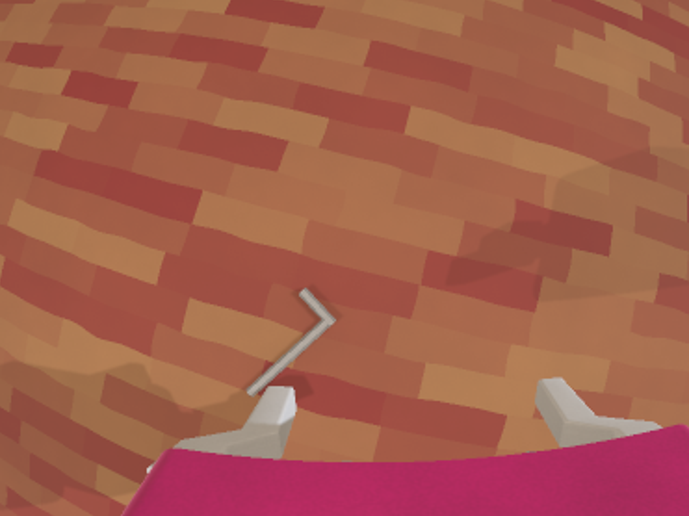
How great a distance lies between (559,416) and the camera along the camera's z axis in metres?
0.103

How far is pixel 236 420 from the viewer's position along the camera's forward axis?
0.641 ft

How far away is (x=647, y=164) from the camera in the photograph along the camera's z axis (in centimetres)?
20.3

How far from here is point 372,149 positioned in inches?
8.24

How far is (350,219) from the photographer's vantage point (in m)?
0.205

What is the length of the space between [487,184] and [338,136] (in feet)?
0.253

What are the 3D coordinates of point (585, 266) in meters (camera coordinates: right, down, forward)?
(0.121, 0.006, 0.198)

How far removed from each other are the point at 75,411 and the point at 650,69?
1.290 ft

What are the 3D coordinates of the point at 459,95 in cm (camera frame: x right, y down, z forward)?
(5.9, -8.4, 21.2)

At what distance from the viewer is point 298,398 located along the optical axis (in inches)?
7.71

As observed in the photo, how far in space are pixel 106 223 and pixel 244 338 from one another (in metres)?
0.096

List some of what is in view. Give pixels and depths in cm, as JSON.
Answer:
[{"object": "hex key", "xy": [298, 346], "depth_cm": 19.5}]

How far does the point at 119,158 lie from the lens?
214 mm

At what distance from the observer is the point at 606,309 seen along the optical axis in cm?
19.5
